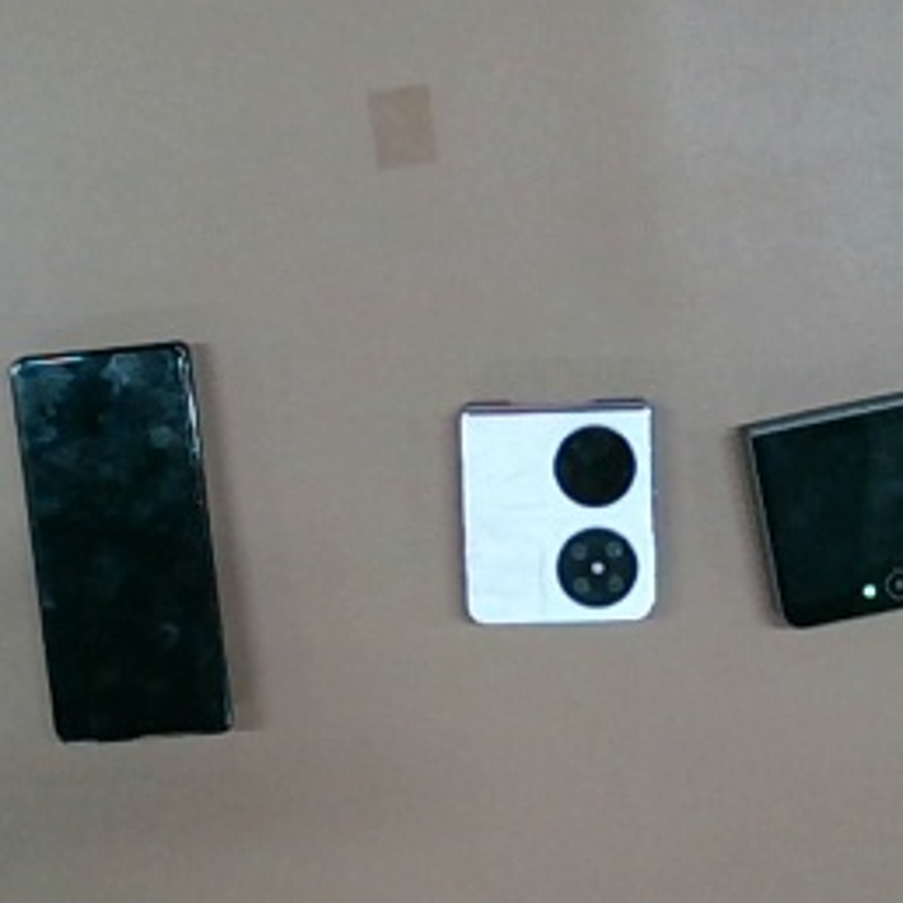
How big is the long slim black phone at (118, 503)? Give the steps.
Real size ≈ 15.3 cm
Endpoints: (99, 351), (147, 733)
Size in the image = √((147 − 99)² + (733 − 351)²) = 385 px
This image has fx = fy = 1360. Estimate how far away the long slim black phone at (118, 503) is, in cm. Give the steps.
Depth = focal length × real size ÷ size in the image = 1360 × 15.3 ÷ 385 = 54.0 cm
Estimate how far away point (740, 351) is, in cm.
53.5
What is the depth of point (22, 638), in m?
0.548
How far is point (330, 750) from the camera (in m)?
0.554
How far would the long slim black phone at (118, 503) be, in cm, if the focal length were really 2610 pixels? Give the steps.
Depth = focal length × real size ÷ size in the image = 2610 × 15.3 ÷ 385 = 103.7 cm
